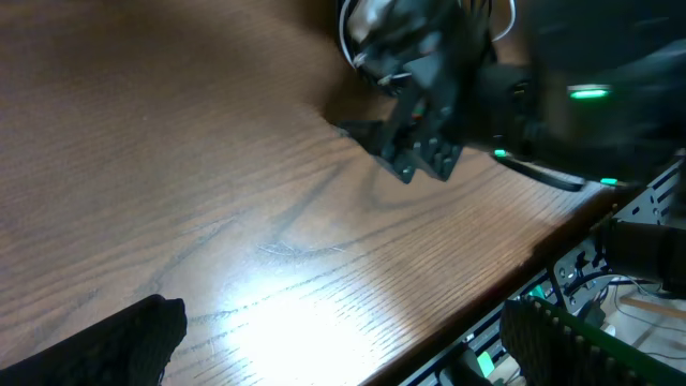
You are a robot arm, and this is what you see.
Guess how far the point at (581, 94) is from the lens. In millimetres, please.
127 mm
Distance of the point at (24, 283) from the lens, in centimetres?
23.7 cm
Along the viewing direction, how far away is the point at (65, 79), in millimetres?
243 mm
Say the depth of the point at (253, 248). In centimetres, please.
29.2 cm
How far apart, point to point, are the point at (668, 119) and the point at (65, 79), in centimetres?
34.4 cm
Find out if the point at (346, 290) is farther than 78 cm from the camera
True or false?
false
